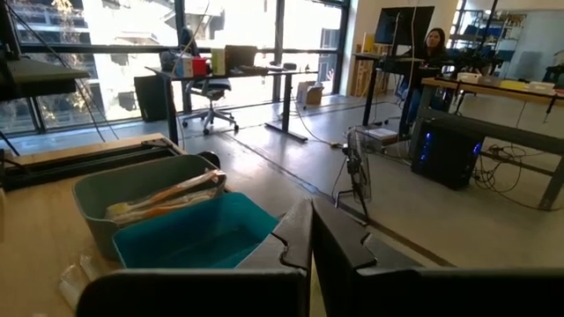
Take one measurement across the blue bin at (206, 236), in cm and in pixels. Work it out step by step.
Real span ~ 19.9 cm
Edge pixels: (124, 265), (271, 216)
Span in the image = sqrt((271 - 124)**2 + (265 - 216)**2) = 155 px
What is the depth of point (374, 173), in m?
2.63
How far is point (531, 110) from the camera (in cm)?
262.7
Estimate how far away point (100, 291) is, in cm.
3.5
